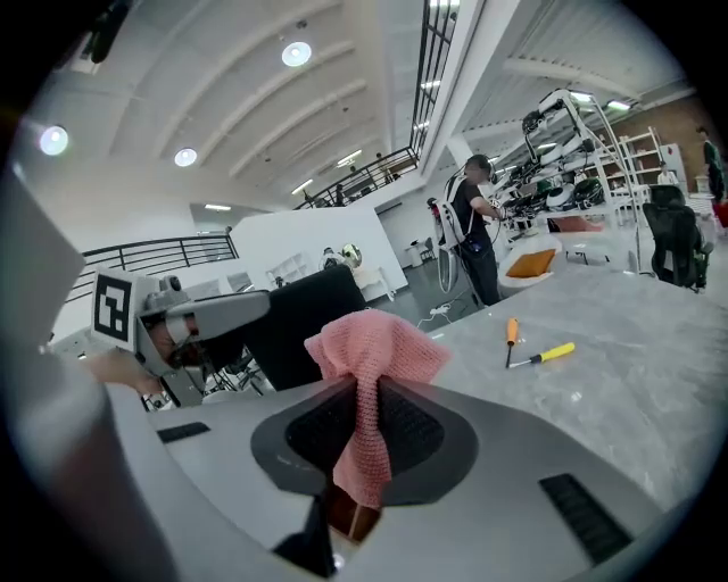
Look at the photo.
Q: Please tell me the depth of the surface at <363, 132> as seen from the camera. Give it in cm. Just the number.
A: 546.1
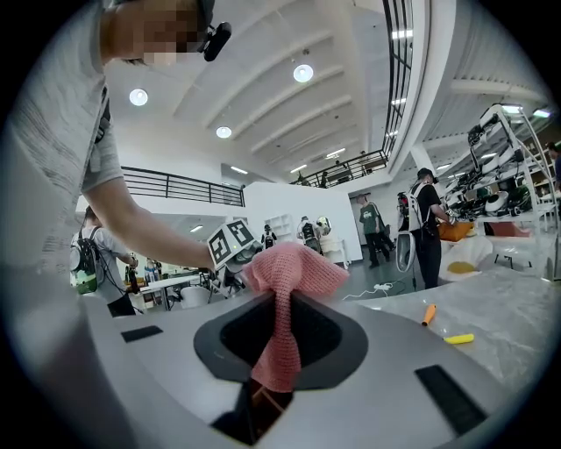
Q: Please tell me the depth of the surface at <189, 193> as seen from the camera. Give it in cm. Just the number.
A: 391.2
